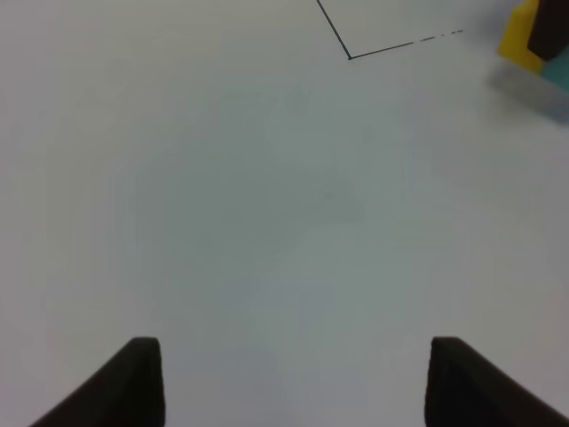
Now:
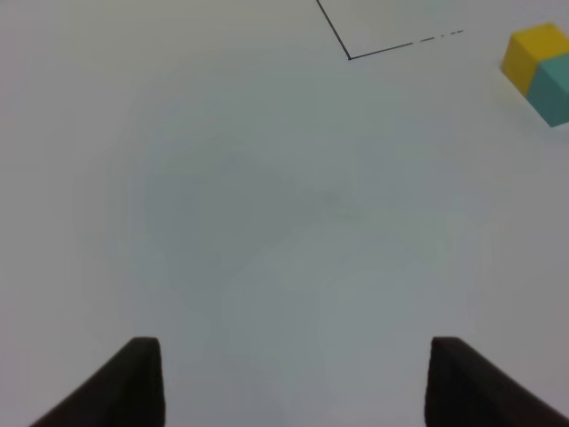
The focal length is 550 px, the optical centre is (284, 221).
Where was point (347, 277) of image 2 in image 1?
[347, 277]
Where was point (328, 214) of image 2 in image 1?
[328, 214]
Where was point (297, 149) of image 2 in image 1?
[298, 149]
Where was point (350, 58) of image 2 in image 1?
[350, 58]
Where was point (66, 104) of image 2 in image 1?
[68, 105]
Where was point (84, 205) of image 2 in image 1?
[86, 206]
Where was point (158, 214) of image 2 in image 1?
[159, 214]
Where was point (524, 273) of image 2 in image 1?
[525, 272]
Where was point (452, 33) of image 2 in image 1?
[452, 32]
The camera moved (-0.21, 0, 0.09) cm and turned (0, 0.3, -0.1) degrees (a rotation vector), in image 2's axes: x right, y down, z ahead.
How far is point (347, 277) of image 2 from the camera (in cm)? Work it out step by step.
Same point in image 1: (347, 277)
Lens distortion: small
Without the rotation = (347, 277) rotated by (0, -0.3, 0.1) degrees = (344, 277)
Disparity in x = 344 − 347 = -3 px, too small to triangulate
Estimated depth ≈ 39.6 cm
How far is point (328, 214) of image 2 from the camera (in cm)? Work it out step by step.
Same point in image 1: (328, 214)
Lens distortion: small
Without the rotation = (328, 214) rotated by (0, -0.3, 0.1) degrees = (325, 214)
Disparity in x = 325 − 328 = -3 px, too small to triangulate
Estimated depth ≈ 42.8 cm
